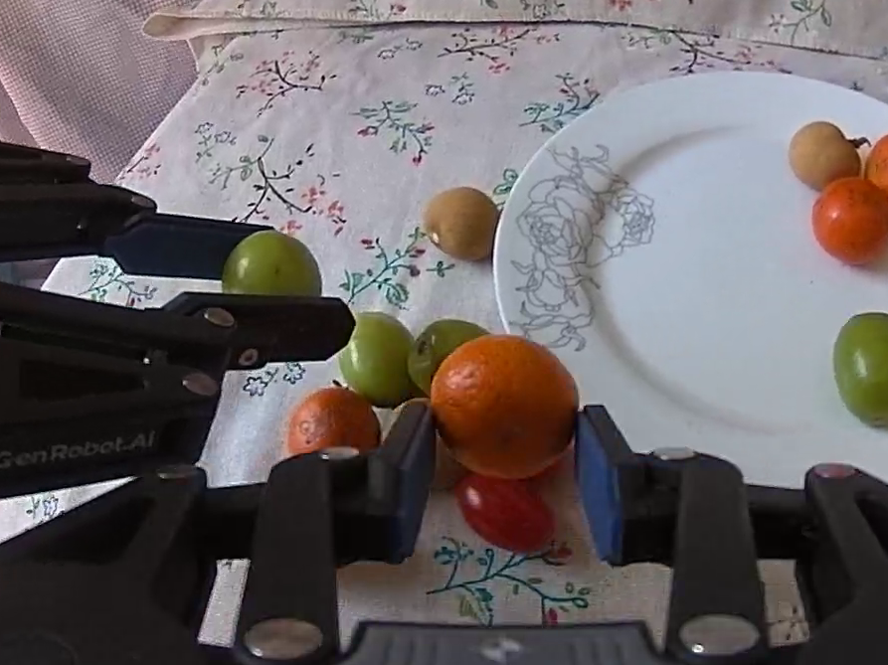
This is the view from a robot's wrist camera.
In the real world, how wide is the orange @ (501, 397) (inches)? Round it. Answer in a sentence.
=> The breadth of the orange @ (501, 397) is about 1 in.
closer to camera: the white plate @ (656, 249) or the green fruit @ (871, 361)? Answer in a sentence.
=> Between the white plate @ (656, 249) and the green fruit @ (871, 361), the lens is nearest to the green fruit.
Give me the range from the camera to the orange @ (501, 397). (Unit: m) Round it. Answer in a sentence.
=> The orange @ (501, 397) lies at roughly 0.14 m from the camera.
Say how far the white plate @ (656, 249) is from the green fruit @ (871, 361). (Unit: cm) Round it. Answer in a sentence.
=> The segment joining the white plate @ (656, 249) and the green fruit @ (871, 361) has a length of 9 cm.
